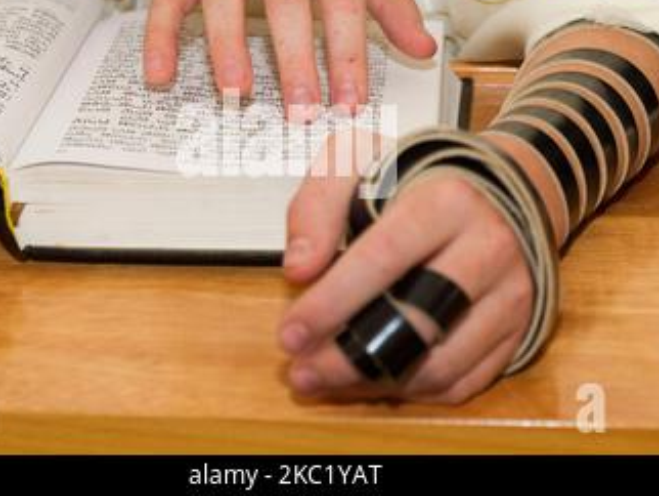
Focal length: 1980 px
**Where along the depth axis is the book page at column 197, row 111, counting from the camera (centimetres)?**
79.1 centimetres

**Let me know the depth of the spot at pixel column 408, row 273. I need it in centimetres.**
64.2 centimetres

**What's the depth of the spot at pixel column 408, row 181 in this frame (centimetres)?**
66.0 centimetres

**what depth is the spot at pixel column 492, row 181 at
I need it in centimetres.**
65.6 centimetres

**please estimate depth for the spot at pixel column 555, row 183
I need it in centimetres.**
71.6 centimetres

